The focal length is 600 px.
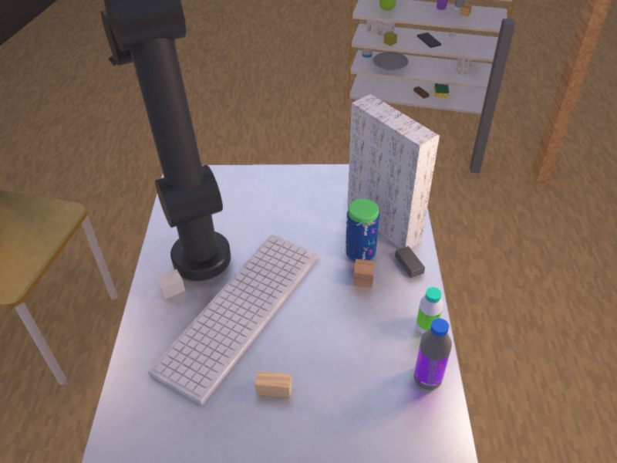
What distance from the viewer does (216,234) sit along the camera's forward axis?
1.389m

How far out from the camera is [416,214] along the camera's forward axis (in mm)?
1324

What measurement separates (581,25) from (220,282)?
178.5cm

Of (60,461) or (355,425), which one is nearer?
(355,425)

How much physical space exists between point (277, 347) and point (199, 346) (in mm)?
155

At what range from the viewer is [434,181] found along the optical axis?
2.769 metres

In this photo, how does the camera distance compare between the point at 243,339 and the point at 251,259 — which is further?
the point at 251,259

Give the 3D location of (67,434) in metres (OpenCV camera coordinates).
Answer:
(-0.769, 0.648, 1.916)

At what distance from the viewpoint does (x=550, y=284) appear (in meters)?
2.326

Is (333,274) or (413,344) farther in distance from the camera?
(333,274)

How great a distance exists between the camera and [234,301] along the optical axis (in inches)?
50.19

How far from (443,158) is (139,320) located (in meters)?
1.986

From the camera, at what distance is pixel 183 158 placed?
1.151 meters

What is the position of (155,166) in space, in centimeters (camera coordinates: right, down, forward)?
(-73.4, -31.2, 288.0)

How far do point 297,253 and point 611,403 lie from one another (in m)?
1.285

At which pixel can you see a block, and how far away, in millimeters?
(363, 273), 1288 millimeters

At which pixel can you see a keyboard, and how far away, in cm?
(233, 319), 123.7 cm

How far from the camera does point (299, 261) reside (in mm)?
1351

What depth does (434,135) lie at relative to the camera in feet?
3.932
